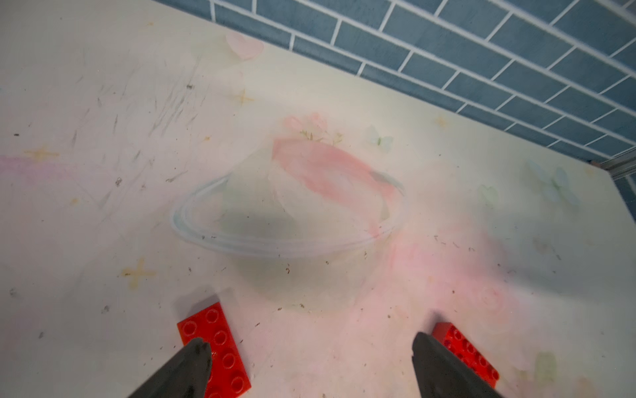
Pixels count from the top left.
Give the along-axis distance from the fingertip plane to the red lego brick at (447,335). -> 84 millimeters.
Is the red lego brick at (447,335) leftwards compared to the claw? -> No.
